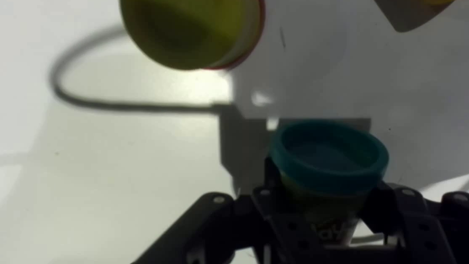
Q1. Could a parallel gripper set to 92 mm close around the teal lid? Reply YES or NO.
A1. YES

